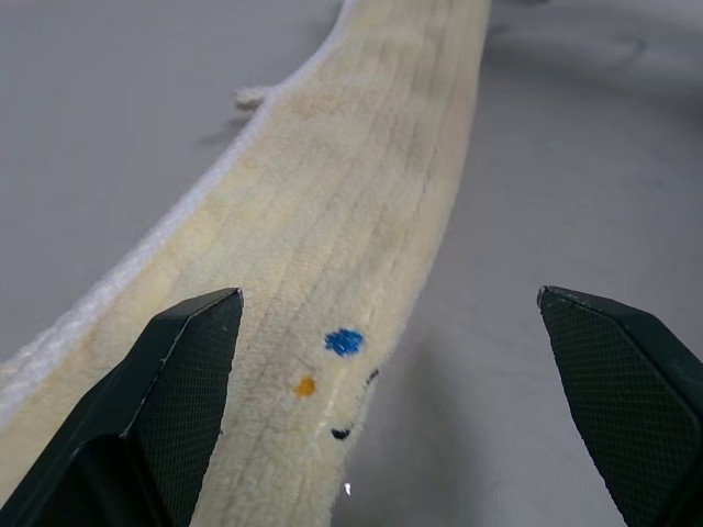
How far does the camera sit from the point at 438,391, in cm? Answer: 13.7 centimeters
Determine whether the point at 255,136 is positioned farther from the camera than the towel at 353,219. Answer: yep
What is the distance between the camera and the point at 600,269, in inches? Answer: 6.8 inches
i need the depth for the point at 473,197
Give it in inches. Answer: 7.9 inches
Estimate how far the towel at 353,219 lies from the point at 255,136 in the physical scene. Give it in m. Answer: 0.066 meters
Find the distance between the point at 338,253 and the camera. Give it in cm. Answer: 15.3 centimeters
